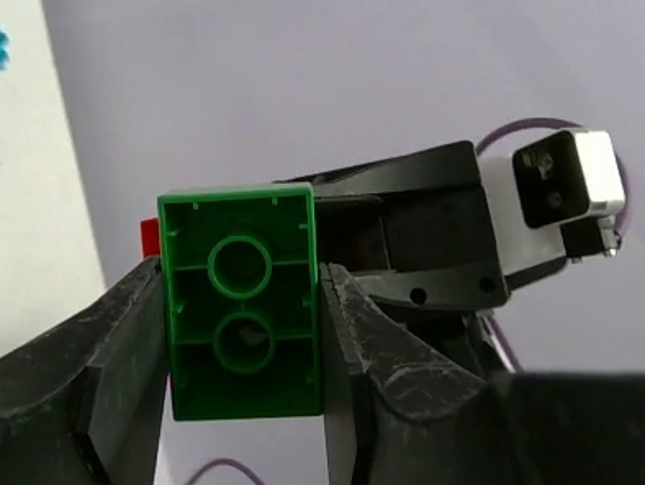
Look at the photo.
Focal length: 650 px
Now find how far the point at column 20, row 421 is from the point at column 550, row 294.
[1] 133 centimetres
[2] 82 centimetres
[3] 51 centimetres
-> 2
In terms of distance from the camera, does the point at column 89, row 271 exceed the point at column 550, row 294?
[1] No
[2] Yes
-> 1
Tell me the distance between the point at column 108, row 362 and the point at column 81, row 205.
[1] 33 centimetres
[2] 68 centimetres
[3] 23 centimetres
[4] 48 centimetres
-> 2
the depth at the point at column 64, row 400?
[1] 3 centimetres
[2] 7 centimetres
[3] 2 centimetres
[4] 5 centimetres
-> 2
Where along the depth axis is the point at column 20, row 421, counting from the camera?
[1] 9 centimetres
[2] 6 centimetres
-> 2
